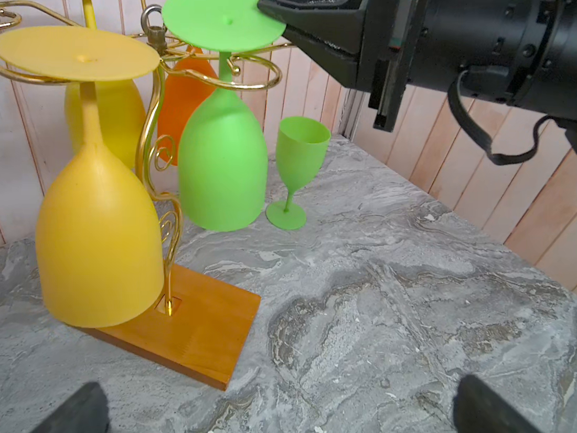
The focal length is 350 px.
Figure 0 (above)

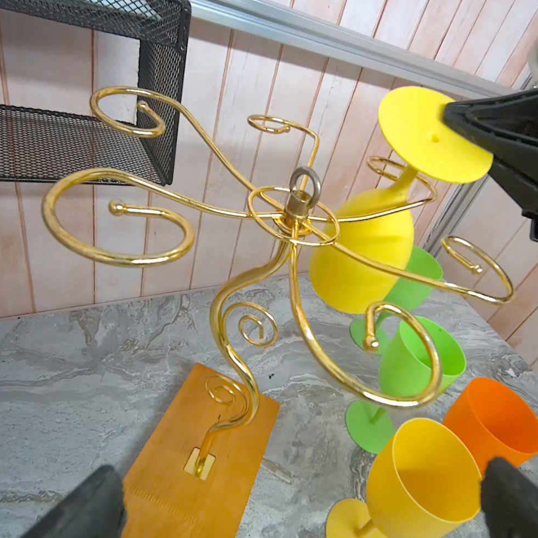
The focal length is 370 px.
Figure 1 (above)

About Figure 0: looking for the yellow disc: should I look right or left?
Left
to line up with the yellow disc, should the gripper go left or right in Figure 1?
Right
